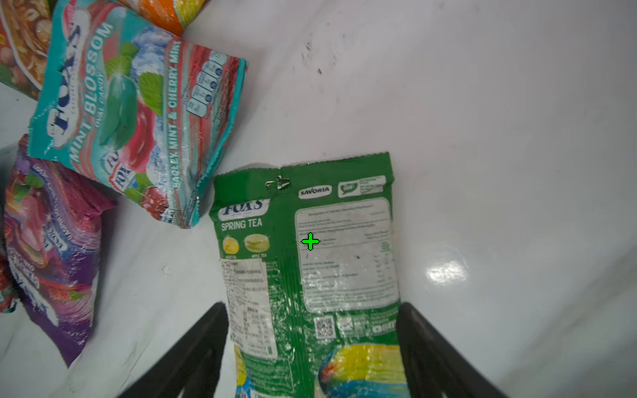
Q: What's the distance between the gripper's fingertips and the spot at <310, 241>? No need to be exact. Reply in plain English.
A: The gap between the jaw tips and the spot at <310, 241> is about 5 cm.
